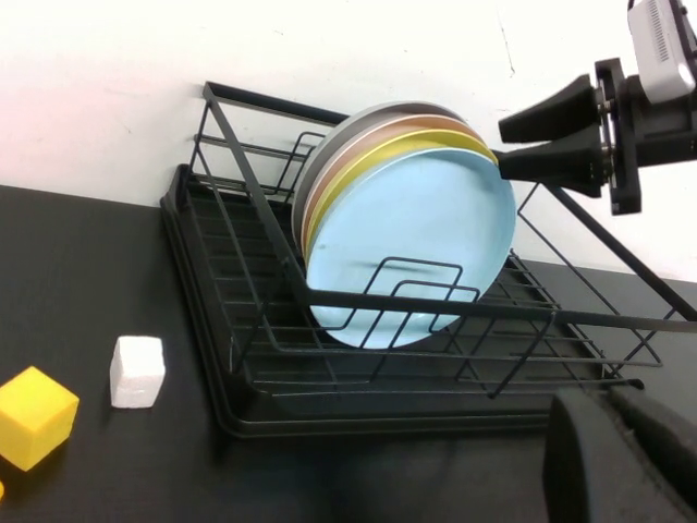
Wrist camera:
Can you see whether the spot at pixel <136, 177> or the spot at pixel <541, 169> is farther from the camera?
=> the spot at pixel <136, 177>
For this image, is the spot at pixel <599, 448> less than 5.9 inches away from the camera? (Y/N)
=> Y
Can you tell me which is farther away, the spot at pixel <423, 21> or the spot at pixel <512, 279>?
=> the spot at pixel <512, 279>
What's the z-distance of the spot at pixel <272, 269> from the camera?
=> 26.2 inches
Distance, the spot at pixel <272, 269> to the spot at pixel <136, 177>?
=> 6.7 inches
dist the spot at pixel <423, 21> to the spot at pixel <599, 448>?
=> 26.0 inches
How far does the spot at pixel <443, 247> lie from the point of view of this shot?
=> 24.2 inches
